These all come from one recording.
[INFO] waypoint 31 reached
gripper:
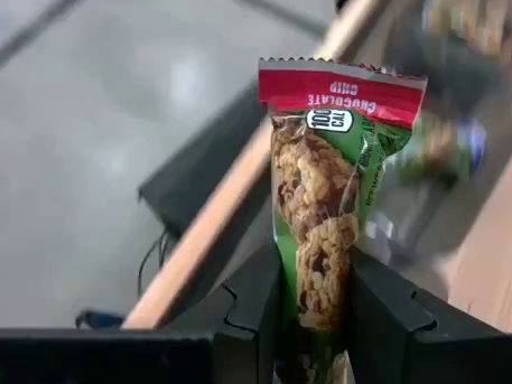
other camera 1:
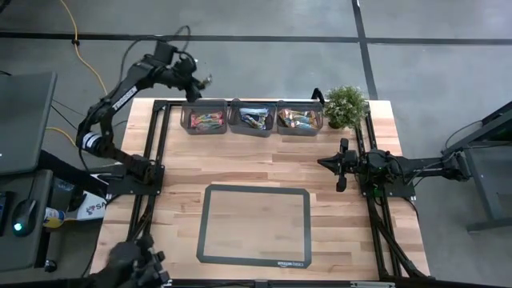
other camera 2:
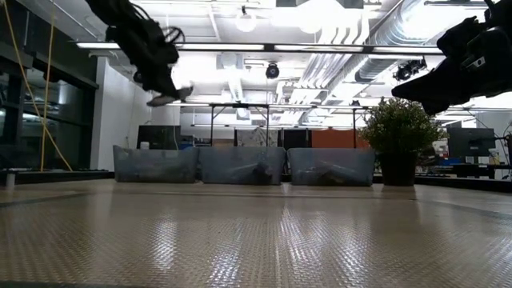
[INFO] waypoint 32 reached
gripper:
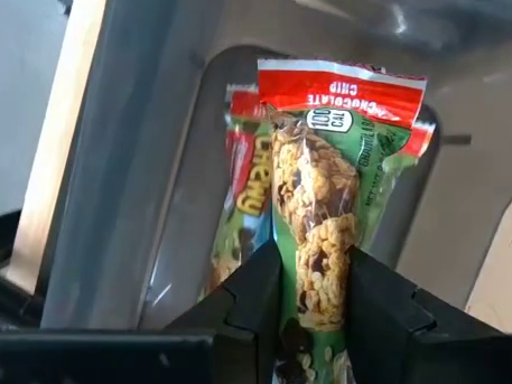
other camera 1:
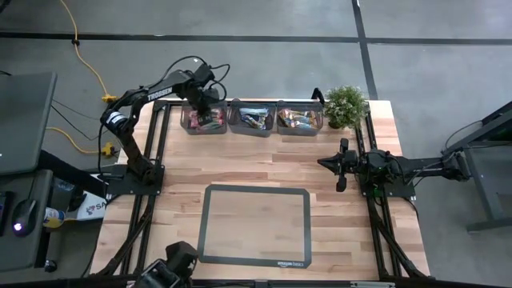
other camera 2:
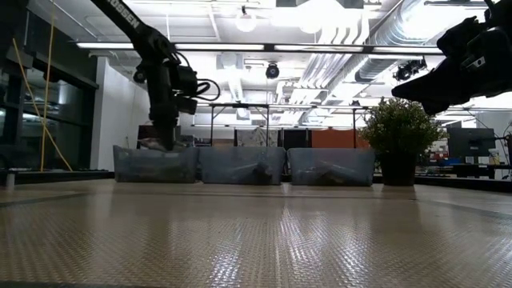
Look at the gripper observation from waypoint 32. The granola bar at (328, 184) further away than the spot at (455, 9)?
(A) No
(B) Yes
(A)
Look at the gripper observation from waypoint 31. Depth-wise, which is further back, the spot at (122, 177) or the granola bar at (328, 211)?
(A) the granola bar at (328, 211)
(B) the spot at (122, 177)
(B)
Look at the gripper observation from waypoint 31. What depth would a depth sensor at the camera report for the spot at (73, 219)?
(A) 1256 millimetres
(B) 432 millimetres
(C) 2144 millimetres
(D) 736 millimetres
(A)
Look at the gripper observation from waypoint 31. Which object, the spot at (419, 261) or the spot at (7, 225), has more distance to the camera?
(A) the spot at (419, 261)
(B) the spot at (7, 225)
(B)
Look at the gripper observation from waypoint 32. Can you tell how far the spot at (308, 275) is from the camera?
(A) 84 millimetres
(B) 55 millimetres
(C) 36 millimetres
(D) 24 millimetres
(A)
